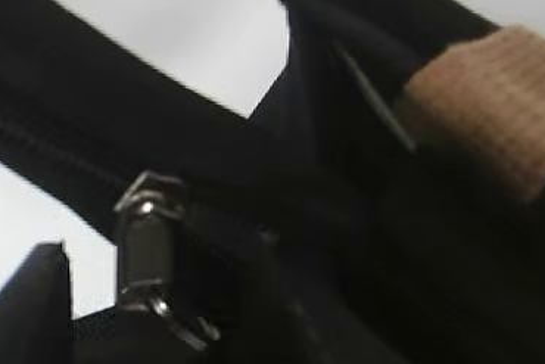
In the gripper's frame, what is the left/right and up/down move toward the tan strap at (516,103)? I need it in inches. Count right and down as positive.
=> [2.5, -1.1]
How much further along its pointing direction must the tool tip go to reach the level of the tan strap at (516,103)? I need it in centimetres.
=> 1.7
